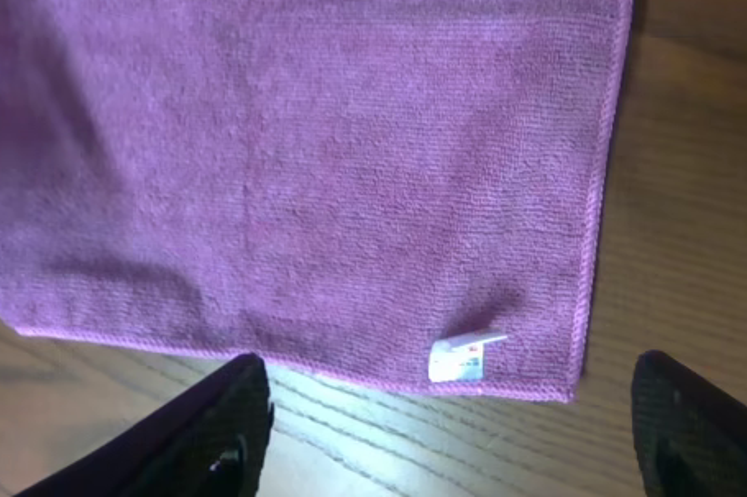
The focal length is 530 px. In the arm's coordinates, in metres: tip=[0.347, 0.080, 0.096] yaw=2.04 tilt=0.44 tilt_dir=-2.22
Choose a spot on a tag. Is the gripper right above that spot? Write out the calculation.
Tag: pixel (457, 351)
Where the gripper would land: (500, 284)
Offset right in the picture ≈ -0.015 m
Offset up in the picture ≈ -0.025 m
Picture right, in the arm's axes = (cos(yaw), sin(yaw)) = (cos(2.04), sin(2.04)) = (-0.452, 0.892)
Picture up, in the arm's axes = (-sin(yaw), cos(yaw)) = (-0.892, -0.452)
Move = offset right × picture right + offset up × picture up = -0.015 × (-0.452, 0.892) + (-0.025) × (-0.892, -0.452) = (0.029, -0.002) m
Target = tip + move = (0.347, 0.080) + (0.029, -0.002) = (0.376, 0.078) m
Length of the move = √(0.029² + (-0.002)²) = 0.029 m
Lined up (within 0.02 m)? 0.029 ≥ 0.02, so no
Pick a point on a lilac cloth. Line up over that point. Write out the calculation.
Lilac cloth: pixel (274, 128)
Where the gripper would land: (500, 284)
Offset right in the picture ≈ -0.090 m
Offset up in the picture ≈ 0.058 m
Picture right, in the arm's axes = (cos(yaw), sin(yaw)) = (cos(2.04), sin(2.04)) = (-0.452, 0.892)
Picture up, in the arm's axes = (-sin(yaw), cos(yaw)) = (-0.892, -0.452)
Move = offset right × picture right + offset up × picture up = -0.090 × (-0.452, 0.892) + 0.058 × (-0.892, -0.452) = (-0.011, -0.106) m
Target = tip + move = (0.347, 0.080) + (-0.011, -0.106) = (0.336, -0.026) m
Length of the move = √((-0.011)² + (-0.106)²) = 0.107 m
Lined up already (within 0.02 m)? 0.107 ≥ 0.02, so no
